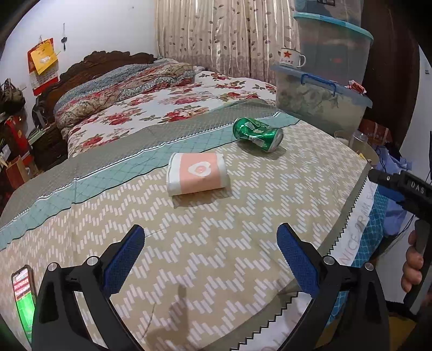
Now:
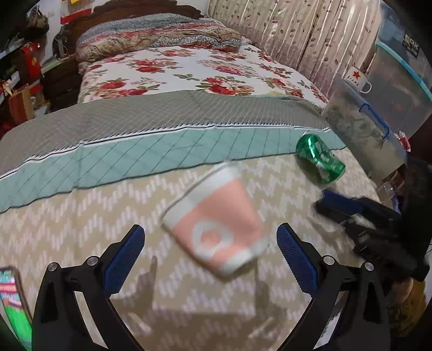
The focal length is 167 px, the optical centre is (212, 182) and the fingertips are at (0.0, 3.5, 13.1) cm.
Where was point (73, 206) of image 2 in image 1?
[72, 213]
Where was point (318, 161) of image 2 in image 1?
[250, 135]
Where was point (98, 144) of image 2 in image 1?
[86, 177]
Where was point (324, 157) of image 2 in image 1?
[258, 130]
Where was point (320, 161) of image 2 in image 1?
[252, 134]
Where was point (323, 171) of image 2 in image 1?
[257, 140]
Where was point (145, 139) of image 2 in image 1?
[116, 165]
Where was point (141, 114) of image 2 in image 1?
[113, 152]
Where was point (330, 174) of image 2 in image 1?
[265, 140]
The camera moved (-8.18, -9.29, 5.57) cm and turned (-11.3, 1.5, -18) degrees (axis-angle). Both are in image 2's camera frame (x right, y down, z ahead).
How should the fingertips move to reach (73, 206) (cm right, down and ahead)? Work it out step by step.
Match in image 1: (72, 213)
Lens distortion: too large to triangulate
Depth ≈ 14.9 cm
Right of the camera ≈ -17.0 cm
Down from the camera ≈ 2.9 cm
From the fingertips = (right, down, depth) − fingertips = (-17.0, 2.9, 14.9) − (0.0, 3.5, 13.1) = (-17.0, -0.6, 1.8) cm
If I closed now, would that point be between the fingertips? no
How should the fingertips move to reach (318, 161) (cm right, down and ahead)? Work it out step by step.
Match in image 1: (250, 135)
Lens distortion: too large to triangulate
Depth ≈ 25.0 cm
Right of the camera ≈ 18.7 cm
Down from the camera ≈ -3.6 cm
From the fingertips = (right, down, depth) − fingertips = (18.7, -3.6, 25.0) − (0.0, 3.5, 13.1) = (18.7, -7.1, 11.9) cm
If I closed now, would that point be between the fingertips? no
